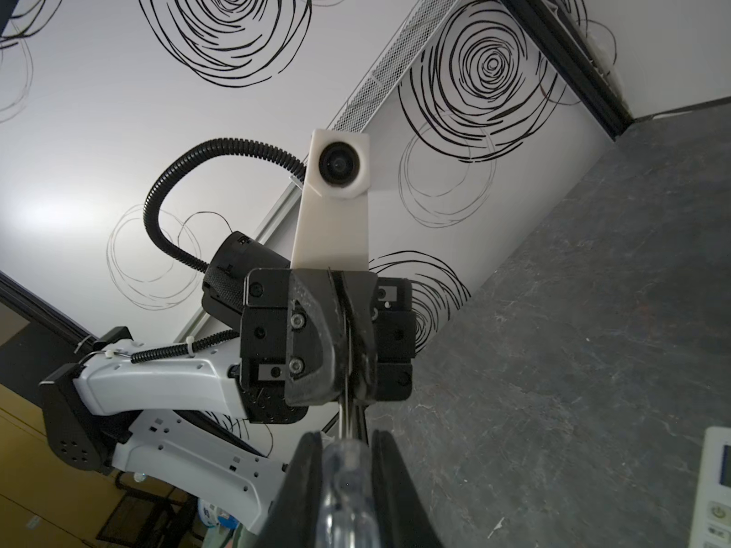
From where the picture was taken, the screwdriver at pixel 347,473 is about 2.9 inches away.
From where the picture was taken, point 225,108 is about 22.0 inches away.
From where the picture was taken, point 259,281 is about 6.4 inches away.
